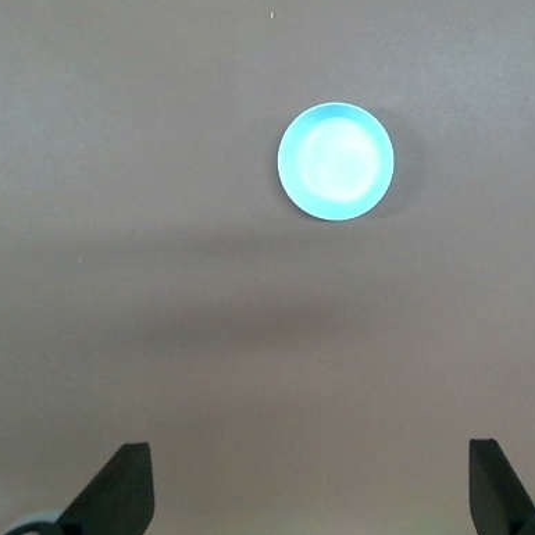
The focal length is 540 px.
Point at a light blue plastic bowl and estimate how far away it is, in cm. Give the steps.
Pixel: (335, 150)
Edge pixels: (336, 103), (336, 220)
Apparent size = 220 - 103 = 117 px
Real size ~ 12.3 cm
Depth = focal length * real size / apparent size = 540 * 12.3 / 117 = 56.8 cm
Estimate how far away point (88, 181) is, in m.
0.616
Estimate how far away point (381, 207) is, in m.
0.601
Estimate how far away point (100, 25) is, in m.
0.582
